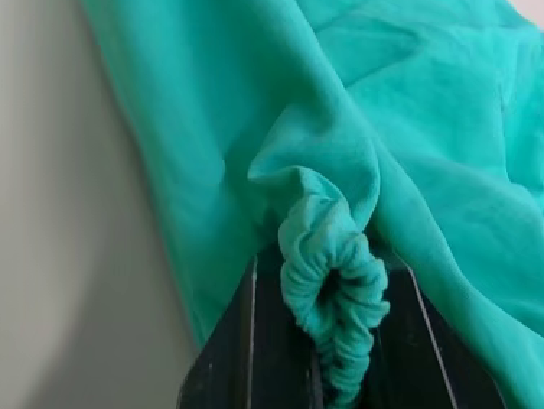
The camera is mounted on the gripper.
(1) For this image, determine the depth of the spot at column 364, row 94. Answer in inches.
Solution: Approximately 5.4 in
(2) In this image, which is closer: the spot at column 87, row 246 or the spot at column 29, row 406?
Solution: The spot at column 29, row 406
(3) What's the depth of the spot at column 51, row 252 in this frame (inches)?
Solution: Approximately 4.7 in
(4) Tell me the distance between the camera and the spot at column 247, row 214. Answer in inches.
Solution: Approximately 4.1 in
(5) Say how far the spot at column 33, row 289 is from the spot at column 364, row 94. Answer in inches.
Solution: Approximately 3.3 in
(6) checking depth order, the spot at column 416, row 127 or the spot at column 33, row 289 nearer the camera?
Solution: The spot at column 33, row 289
